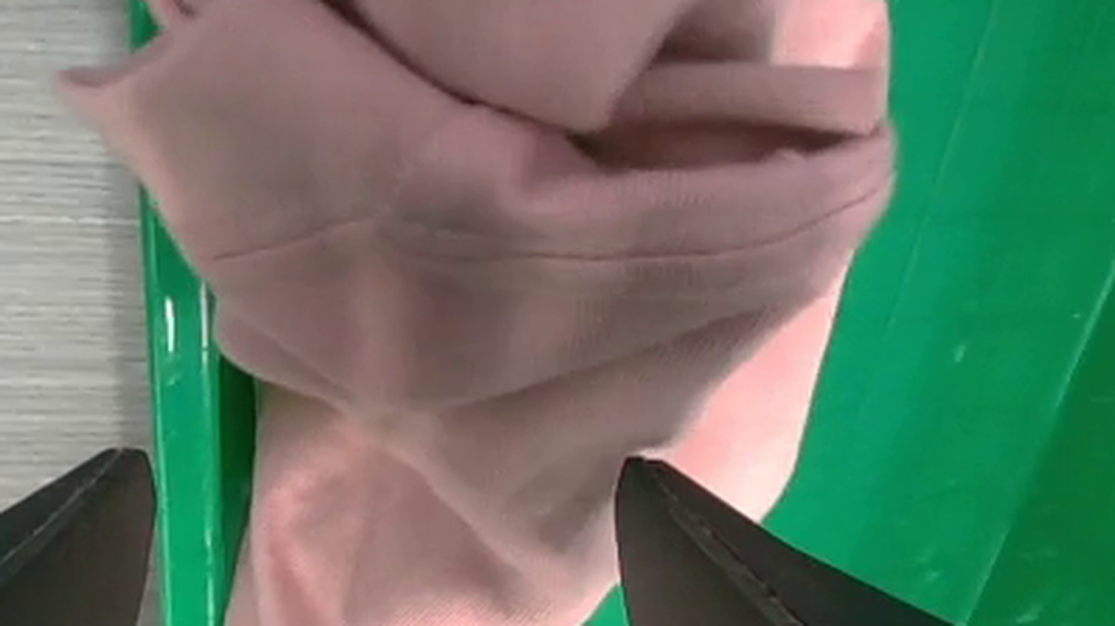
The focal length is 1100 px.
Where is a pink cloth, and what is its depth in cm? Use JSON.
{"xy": [501, 113], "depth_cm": 10.2}
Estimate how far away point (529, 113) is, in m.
0.101
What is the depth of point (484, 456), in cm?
13.7
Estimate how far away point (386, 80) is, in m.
0.104
